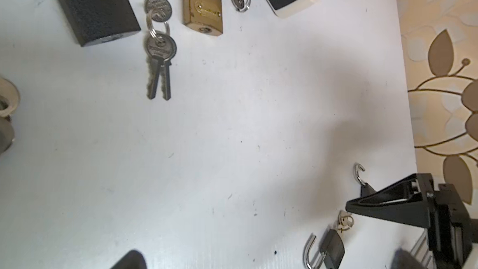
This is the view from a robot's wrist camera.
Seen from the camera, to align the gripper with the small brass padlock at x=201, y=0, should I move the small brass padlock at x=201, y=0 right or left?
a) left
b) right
b) right

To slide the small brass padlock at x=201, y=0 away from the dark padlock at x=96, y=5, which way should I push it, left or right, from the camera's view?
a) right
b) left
a) right

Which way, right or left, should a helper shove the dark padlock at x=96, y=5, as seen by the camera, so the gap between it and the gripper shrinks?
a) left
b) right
b) right

